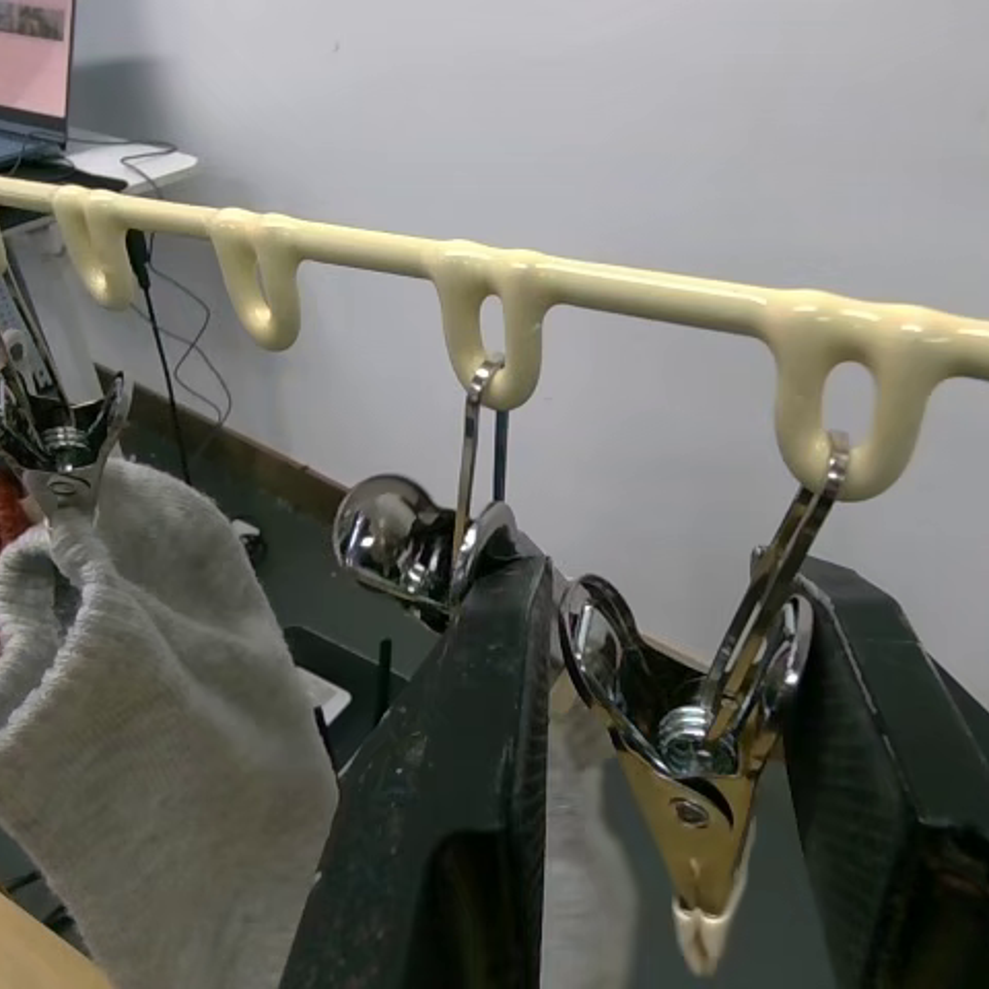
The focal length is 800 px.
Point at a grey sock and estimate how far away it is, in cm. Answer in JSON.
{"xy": [130, 680], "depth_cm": 14.3}
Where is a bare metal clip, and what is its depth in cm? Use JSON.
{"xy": [699, 825], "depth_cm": 9.3}
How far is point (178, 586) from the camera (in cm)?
17.3
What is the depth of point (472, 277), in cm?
9.5
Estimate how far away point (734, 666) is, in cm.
8.4
